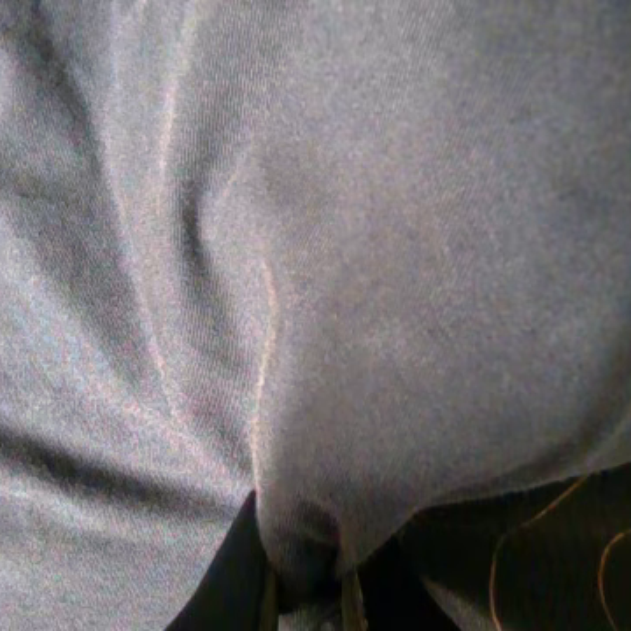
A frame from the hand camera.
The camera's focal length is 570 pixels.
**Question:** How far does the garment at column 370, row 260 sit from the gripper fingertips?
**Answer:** 1.8 in

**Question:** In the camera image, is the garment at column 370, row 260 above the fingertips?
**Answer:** yes

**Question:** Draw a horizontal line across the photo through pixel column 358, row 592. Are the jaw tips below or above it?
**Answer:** above

